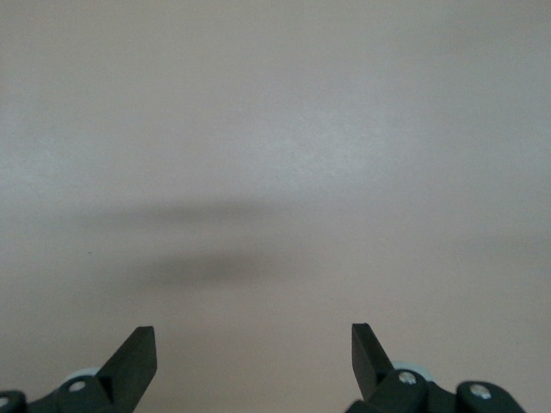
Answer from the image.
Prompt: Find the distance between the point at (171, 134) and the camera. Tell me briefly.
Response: From the viewpoint of this photo, the point at (171, 134) is 0.487 m away.

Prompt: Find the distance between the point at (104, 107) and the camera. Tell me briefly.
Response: From the viewpoint of this photo, the point at (104, 107) is 0.483 m away.

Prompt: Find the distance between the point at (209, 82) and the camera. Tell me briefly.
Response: From the viewpoint of this photo, the point at (209, 82) is 0.481 m away.

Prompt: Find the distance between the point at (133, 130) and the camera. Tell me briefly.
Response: From the viewpoint of this photo, the point at (133, 130) is 0.486 m away.

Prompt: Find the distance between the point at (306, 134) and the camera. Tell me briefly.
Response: From the viewpoint of this photo, the point at (306, 134) is 0.490 m away.

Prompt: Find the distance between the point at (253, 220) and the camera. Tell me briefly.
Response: From the viewpoint of this photo, the point at (253, 220) is 0.500 m away.

